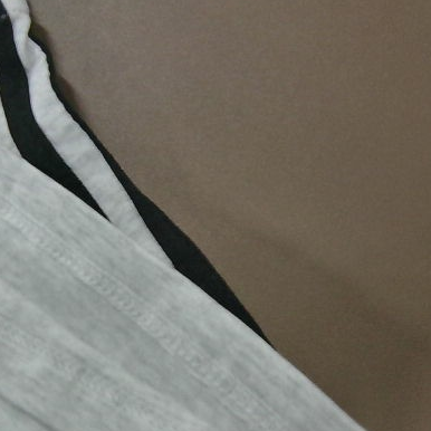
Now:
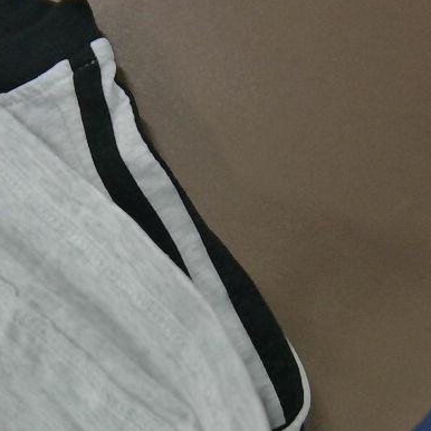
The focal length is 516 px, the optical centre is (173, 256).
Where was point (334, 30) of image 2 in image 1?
[388, 20]
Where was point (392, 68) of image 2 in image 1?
out of view
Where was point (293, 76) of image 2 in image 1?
[340, 75]
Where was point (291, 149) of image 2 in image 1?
[342, 161]
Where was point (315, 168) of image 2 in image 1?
[370, 182]
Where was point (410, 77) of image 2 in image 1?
out of view
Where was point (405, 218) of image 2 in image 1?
out of view
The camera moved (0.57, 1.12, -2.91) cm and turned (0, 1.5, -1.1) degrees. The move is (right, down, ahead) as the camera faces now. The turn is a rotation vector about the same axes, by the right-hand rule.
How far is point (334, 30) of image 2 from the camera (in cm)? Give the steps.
In image 1: (388, 20)
Lens distortion: small
With the camera's turn undone = (388, 20) rotated by (0, -1.5, 1.1) degrees = (377, 26)
Shift in x = 377 - 334 = 43 px
Pixels from centre = 377 - 173 = 204 px
Depth = (focal length * move right - pixels from centre * move ahead) / shift = (516 * 0.57 - 204 * (-2.91)) / 43 = (294.12 - (-593.64)) / 43 = 887.76 / 43 = 20.6 cm
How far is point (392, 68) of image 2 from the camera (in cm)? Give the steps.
In image 1: out of view, so can't triangulate
Depth by eye ≈ 19.9 cm
